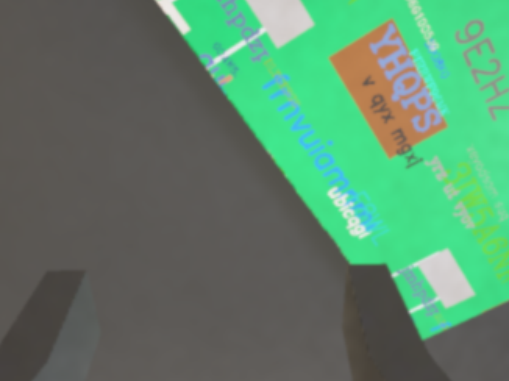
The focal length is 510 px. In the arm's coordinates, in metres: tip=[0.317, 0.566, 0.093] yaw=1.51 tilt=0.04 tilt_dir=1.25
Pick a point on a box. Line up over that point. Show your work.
Box: pixel (459, 32)
Where the gripper would land: (223, 87)
Gap right in the image: about 0.094 m
Gap up in the image: about 0.030 m
Image right, in the arm's axes = (cos(yaw), sin(yaw)) = (cos(1.51), sin(1.51)) = (0.061, 0.998)
Image up, in the arm's axes = (-sin(yaw), cos(yaw)) = (-0.998, 0.061)
Move = gap right * image right + gap up * image up = 0.094 * (0.061, 0.998) + 0.030 * (-0.998, 0.061) = (-0.024, 0.096) m
Target = tip + move = (0.317, 0.566) + (-0.024, 0.096) = (0.293, 0.662) m
Distance to move = sqrt((-0.024)^2 + 0.096^2) = 0.099 m
Lined up to begin with (within 0.02 m)? 0.099 >= 0.02, so no
